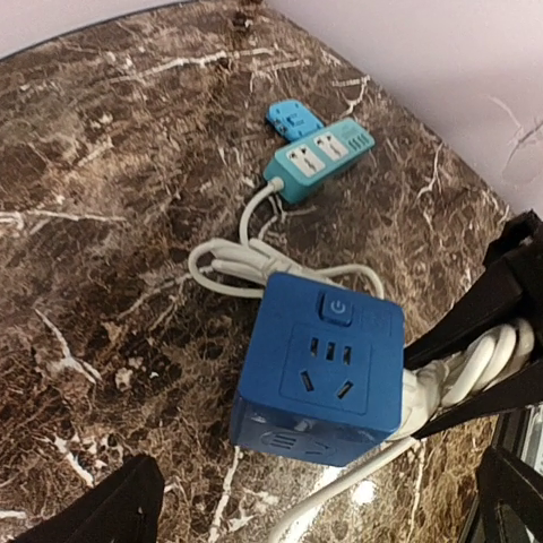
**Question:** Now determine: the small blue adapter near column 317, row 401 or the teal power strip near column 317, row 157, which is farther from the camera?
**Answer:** It would be the teal power strip.

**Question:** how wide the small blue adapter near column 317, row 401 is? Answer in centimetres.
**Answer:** Approximately 5.7 centimetres.

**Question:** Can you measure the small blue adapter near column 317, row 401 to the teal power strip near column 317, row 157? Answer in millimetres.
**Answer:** I'd say 313 millimetres.

